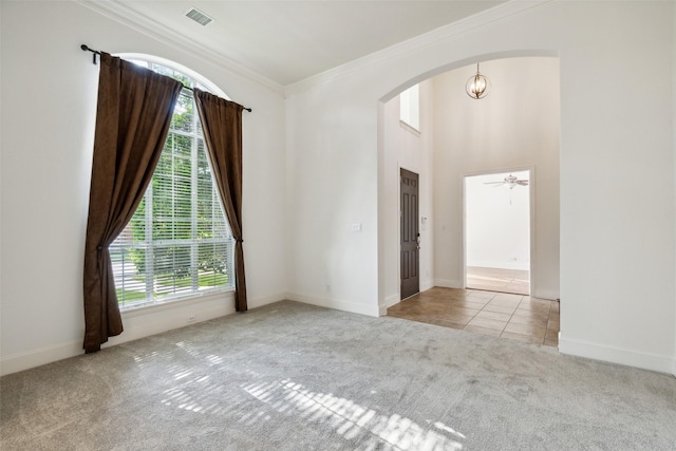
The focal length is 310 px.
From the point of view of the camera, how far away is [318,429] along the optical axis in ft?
6.15

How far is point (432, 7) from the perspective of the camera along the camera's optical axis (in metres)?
3.21

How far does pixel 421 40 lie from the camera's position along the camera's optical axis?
376 cm

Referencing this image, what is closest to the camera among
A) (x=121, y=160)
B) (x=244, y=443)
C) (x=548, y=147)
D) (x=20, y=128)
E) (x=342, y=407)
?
(x=244, y=443)

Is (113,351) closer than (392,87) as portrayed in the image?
Yes

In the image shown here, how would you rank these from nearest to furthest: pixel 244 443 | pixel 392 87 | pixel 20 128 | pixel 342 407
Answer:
1. pixel 244 443
2. pixel 342 407
3. pixel 20 128
4. pixel 392 87

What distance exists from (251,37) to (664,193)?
4.47 m

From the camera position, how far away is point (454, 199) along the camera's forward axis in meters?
6.38

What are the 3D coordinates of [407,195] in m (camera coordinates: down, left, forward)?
(-0.54, -1.27, 5.59)

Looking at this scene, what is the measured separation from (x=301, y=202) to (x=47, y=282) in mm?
3188

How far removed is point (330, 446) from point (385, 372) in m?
0.98

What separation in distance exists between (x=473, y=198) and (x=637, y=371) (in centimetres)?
808

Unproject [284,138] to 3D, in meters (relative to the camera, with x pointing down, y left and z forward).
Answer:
(-1.48, 0.91, 5.24)

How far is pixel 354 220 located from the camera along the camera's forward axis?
4.46 m

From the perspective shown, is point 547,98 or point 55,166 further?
point 547,98

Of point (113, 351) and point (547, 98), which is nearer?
point (113, 351)

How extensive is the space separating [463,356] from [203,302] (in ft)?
10.4

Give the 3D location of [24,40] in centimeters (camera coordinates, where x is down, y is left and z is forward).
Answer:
(-161, 272, 266)

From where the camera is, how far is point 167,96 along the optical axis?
3.54 metres

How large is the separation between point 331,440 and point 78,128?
11.5 ft

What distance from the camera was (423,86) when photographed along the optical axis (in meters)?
6.20

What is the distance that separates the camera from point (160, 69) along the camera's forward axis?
367cm

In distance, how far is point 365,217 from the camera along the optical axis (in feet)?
14.2
